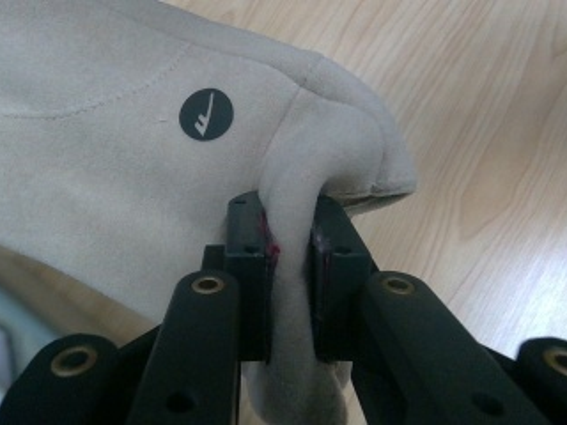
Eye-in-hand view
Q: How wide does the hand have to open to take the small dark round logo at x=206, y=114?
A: 2.1 centimetres.
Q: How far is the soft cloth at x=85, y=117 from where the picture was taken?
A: 15.0 centimetres.
